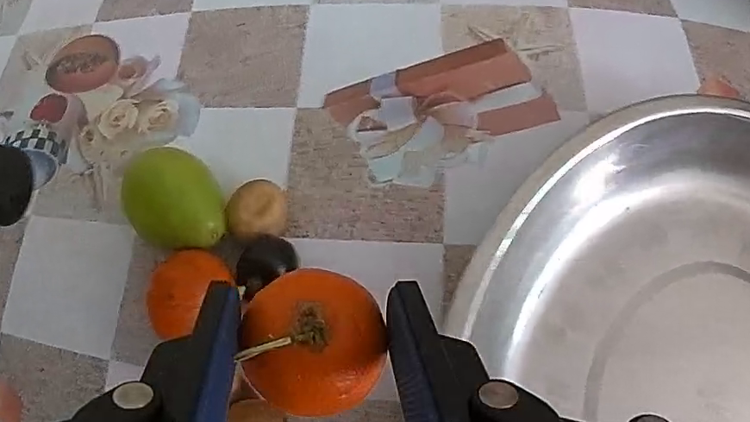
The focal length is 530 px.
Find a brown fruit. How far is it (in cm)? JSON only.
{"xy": [257, 209], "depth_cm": 19.8}
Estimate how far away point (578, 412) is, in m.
0.159
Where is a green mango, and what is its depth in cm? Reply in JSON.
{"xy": [173, 198], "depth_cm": 19.4}
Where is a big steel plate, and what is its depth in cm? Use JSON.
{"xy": [698, 302], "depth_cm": 16.5}
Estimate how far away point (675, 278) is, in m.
0.172
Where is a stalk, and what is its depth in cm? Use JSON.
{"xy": [315, 345], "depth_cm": 11.4}
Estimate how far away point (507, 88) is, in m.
0.223
